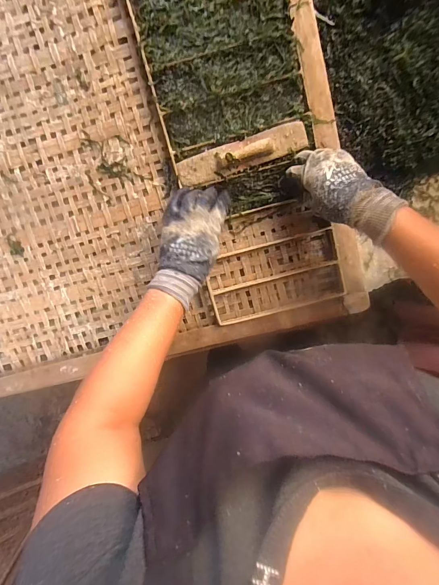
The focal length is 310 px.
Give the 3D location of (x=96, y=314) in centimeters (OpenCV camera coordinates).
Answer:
(-23.3, 4.2, 57.7)

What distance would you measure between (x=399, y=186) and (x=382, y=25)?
1.062 feet

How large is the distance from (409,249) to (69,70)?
1.900 feet

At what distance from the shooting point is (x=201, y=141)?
48.9 cm

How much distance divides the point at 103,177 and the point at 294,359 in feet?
1.452

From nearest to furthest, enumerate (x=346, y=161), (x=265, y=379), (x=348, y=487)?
(x=348, y=487) < (x=265, y=379) < (x=346, y=161)

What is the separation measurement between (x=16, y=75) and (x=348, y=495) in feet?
2.329

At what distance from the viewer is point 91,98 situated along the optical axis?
502 millimetres

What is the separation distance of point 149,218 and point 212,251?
159mm

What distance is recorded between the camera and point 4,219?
0.543 meters

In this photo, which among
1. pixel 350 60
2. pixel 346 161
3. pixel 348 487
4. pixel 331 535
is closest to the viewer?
pixel 331 535

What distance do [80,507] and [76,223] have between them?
44.4cm

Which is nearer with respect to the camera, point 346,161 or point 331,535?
point 331,535

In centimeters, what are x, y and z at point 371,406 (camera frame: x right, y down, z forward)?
(11.8, 8.8, 23.5)

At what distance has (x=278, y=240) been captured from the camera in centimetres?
53.5

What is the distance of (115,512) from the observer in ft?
0.764

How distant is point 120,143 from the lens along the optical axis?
0.511 metres

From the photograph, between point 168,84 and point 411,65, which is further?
point 411,65

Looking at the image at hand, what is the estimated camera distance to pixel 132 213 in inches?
20.97

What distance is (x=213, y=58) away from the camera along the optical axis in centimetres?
46.4

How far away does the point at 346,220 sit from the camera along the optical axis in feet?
1.327

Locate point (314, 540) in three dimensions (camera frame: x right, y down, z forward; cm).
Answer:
(5.7, 14.8, 18.2)

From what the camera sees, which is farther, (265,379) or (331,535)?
(265,379)
